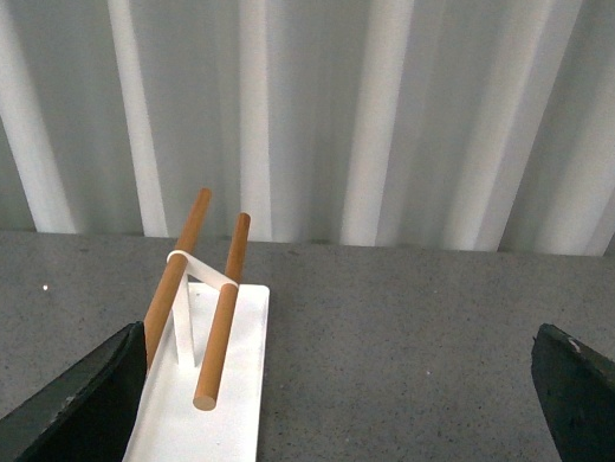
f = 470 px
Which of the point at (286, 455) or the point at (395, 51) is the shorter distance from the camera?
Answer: The point at (286, 455)
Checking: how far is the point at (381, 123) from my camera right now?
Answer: 58.4 cm
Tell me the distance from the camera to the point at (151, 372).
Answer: 45.3 cm
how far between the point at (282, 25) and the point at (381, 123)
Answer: 16.3 cm
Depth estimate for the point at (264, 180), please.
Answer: 62.7 cm
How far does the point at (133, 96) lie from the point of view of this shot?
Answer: 55.9 cm
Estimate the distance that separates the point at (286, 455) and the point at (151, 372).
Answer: 15.8 cm
